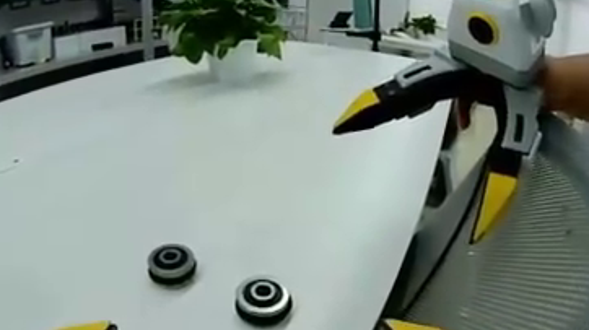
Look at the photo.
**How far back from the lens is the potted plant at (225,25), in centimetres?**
~86.4 centimeters

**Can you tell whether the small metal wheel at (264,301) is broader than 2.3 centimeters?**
yes

